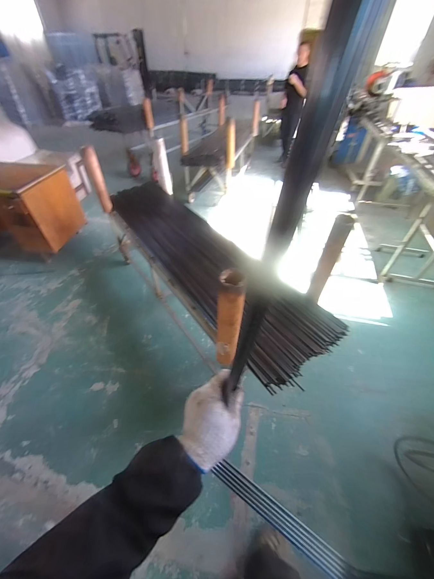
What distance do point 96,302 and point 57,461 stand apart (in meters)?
1.17

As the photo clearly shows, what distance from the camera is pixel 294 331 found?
43.12 inches

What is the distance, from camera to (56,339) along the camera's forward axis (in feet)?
5.83

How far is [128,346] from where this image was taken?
1.71 meters

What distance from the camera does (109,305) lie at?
2055 mm

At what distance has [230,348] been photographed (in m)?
0.97

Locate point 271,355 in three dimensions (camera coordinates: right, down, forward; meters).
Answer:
(0.232, 0.282, 1.007)

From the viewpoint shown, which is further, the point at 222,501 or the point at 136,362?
the point at 136,362

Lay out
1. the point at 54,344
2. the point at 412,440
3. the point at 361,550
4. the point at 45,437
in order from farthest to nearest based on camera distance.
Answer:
the point at 54,344 → the point at 45,437 → the point at 412,440 → the point at 361,550

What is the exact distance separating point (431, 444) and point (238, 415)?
4.212ft

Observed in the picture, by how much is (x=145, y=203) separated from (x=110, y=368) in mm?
1526

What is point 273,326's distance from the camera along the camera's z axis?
1098mm

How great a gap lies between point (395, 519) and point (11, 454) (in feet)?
6.34

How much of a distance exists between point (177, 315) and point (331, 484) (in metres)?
1.34

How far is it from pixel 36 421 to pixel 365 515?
1812 millimetres

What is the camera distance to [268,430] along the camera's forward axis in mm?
1338

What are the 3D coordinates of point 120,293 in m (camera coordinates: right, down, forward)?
(-0.888, 0.040, 2.152)

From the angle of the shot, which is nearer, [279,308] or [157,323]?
[279,308]

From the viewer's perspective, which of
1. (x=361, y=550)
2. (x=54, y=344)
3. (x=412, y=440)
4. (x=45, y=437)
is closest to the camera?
(x=361, y=550)

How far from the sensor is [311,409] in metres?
1.37

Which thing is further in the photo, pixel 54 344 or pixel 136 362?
pixel 54 344

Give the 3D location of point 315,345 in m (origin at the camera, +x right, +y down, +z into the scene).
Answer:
(0.438, 0.248, 1.046)

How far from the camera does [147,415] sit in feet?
4.54
